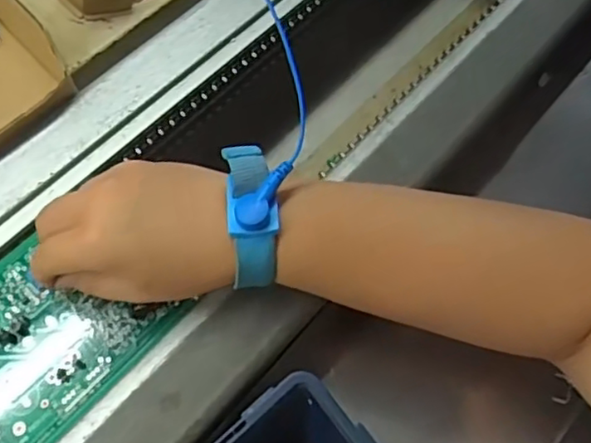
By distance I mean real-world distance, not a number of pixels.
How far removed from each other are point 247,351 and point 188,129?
0.560 ft

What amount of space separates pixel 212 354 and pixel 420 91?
20.9 centimetres

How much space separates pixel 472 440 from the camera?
0.47m

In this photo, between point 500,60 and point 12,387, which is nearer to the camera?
point 12,387

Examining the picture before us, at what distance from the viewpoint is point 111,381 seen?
325 millimetres

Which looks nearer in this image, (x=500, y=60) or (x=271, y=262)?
(x=271, y=262)

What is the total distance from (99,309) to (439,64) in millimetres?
266

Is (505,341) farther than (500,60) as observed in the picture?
No

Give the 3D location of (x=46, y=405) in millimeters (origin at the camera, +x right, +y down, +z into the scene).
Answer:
(-125, 91, 320)

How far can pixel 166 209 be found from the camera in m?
0.29

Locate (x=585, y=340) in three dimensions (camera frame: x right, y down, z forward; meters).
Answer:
(0.141, 0.057, 0.318)

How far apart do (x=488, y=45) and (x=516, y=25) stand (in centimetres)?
2.6

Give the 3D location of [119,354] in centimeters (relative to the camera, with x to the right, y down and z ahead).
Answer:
(-9.2, 6.8, 33.1)

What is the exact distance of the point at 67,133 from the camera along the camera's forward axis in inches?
14.33

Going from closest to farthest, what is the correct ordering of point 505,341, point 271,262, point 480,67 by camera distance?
point 271,262, point 505,341, point 480,67

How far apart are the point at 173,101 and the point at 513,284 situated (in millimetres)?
225

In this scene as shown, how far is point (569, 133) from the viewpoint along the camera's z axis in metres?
0.48

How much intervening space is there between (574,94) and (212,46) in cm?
28.5

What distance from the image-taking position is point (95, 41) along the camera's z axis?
0.41 m

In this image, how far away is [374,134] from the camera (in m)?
0.39

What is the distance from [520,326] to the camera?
333 mm

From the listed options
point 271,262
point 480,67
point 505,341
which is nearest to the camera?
point 271,262

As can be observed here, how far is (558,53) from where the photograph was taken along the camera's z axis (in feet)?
1.42
